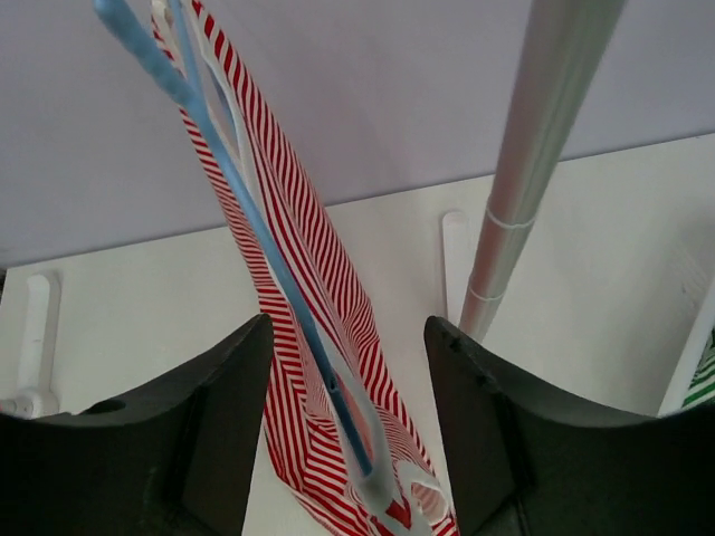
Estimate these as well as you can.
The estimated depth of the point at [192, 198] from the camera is 54.1 cm.
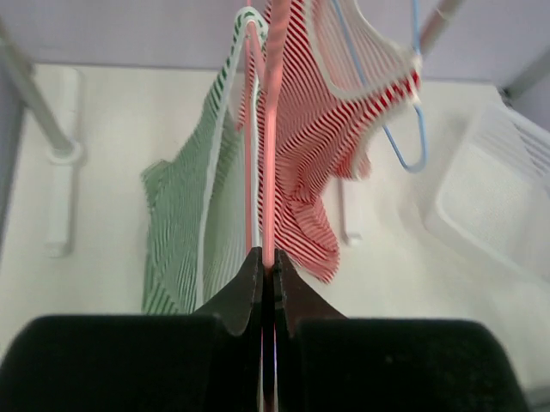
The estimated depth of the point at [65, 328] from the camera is 3.3 cm.
